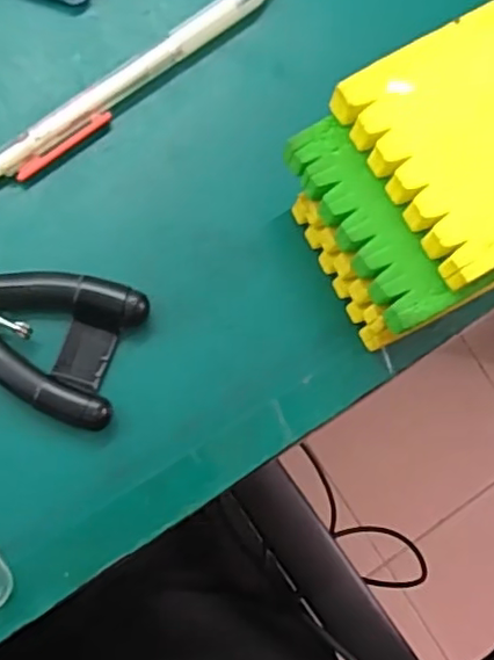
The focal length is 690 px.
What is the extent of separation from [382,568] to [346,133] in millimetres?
895

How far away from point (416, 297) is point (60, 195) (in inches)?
5.46

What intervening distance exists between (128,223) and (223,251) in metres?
0.038

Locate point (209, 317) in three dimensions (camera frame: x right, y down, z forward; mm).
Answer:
(-15, -4, 268)

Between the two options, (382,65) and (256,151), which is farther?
(256,151)

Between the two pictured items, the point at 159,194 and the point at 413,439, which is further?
the point at 413,439

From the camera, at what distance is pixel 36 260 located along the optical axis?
0.876 ft

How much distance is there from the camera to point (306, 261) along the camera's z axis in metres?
0.280

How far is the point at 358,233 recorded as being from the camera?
0.811 feet

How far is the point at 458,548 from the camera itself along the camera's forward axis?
1.073 metres

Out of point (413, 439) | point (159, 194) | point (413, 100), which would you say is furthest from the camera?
point (413, 439)

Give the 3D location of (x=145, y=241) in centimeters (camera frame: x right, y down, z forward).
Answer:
(-3.9, -3.3, 27.1)

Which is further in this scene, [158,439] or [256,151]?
[256,151]

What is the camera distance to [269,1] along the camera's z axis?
0.299 meters

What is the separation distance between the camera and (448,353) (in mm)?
1097

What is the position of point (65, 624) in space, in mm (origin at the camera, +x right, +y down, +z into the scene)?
(-104, 168, 377)

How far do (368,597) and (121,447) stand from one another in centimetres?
22.1

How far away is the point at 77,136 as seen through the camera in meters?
0.274

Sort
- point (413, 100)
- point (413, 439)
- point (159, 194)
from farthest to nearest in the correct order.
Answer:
point (413, 439) → point (159, 194) → point (413, 100)

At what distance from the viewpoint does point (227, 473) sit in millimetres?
260

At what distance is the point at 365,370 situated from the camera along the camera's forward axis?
277mm

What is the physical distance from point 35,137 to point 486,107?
0.161 m

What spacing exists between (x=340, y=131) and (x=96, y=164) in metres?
0.093
